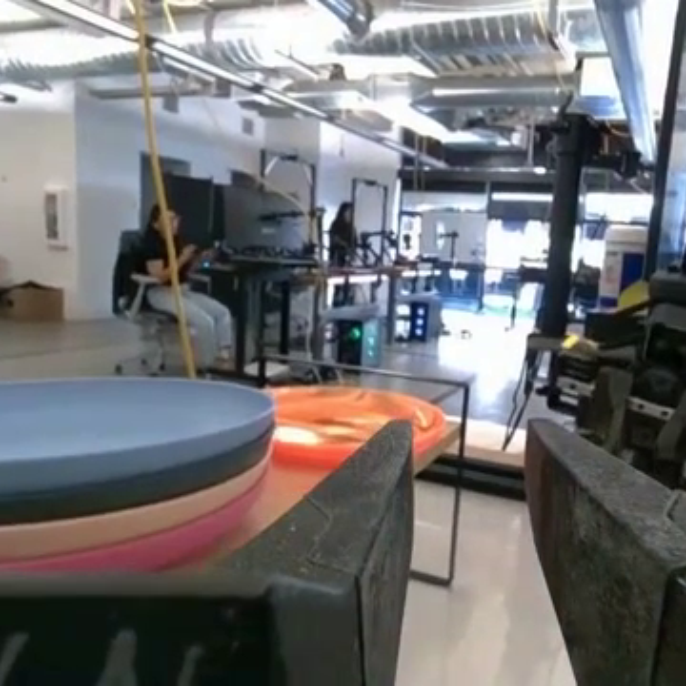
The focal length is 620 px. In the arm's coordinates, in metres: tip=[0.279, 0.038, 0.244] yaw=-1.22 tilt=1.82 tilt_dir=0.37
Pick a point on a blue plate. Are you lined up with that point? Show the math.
Blue plate: at (33, 437)
Going straight down, the gripper lands: below the picture
Error right in the picture ≈ -0.217 m
Error up in the picture ≈ 0.223 m
Picture right, in the arm's axes = (cos(yaw), sin(yaw)) = (cos(-1.22), sin(-1.22)) = (0.344, -0.939)
Picture up, in the arm's axes = (-sin(yaw), cos(yaw)) = (0.939, 0.344)
Move = error right × picture right + error up × picture up = -0.217 × (0.344, -0.939) + 0.223 × (0.939, 0.344) = (0.135, 0.280) m
New position = tip + move = (0.279, 0.038) + (0.135, 0.280) = (0.414, 0.318) m
Distance to move = √(0.135² + 0.280²) = 0.311 m
Lined up (within 0.02 m)? 0.311 ≥ 0.02, so no
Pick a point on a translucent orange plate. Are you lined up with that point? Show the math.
Translucent orange plate: at (328, 416)
Going straight down, the gripper lands: below the picture
Error right in the picture ≈ -0.077 m
Error up in the picture ≈ 0.383 m
Picture right, in the arm's axes = (cos(yaw), sin(yaw)) = (cos(-1.22), sin(-1.22)) = (0.344, -0.939)
Picture up, in the arm's axes = (-sin(yaw), cos(yaw)) = (0.939, 0.344)
Move = error right × picture right + error up × picture up = -0.077 × (0.344, -0.939) + 0.383 × (0.939, 0.344) = (0.333, 0.204) m
New position = tip + move = (0.279, 0.038) + (0.333, 0.204) = (0.612, 0.242) m
Distance to move = √(0.333² + 0.204²) = 0.391 m
Lined up (within 0.02 m)? 0.391 ≥ 0.02, so no
